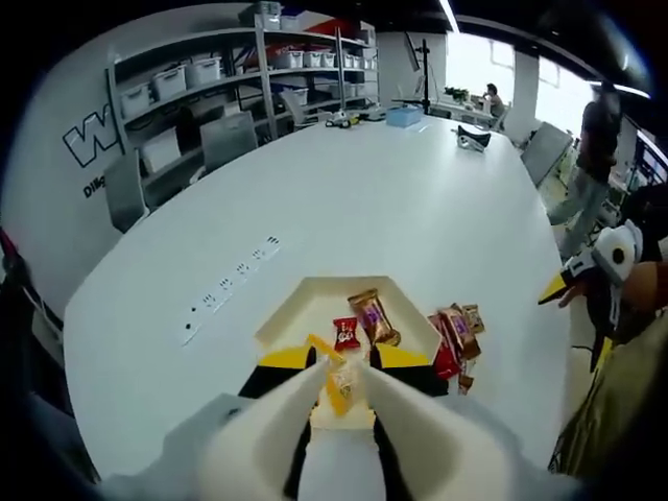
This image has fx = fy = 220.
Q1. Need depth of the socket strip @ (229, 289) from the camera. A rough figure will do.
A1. roughly 329 millimetres

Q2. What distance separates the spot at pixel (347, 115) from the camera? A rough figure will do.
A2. roughly 1049 millimetres

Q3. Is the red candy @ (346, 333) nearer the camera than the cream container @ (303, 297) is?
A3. yes

